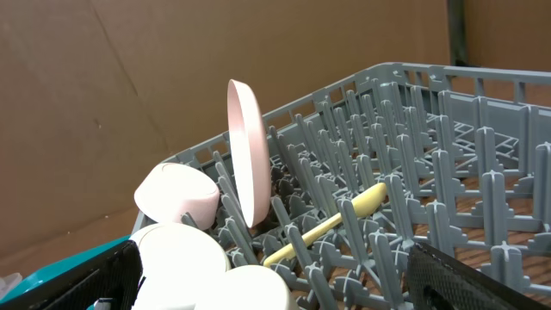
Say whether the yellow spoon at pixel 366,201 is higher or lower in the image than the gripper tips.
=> Higher.
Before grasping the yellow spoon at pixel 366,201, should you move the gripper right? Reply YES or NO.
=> YES.
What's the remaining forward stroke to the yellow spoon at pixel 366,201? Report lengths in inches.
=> 6.7 inches.
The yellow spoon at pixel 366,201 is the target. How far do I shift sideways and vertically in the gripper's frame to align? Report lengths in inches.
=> 3.7 inches to the right / 3.7 inches down.
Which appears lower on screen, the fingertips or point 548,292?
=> Point 548,292.
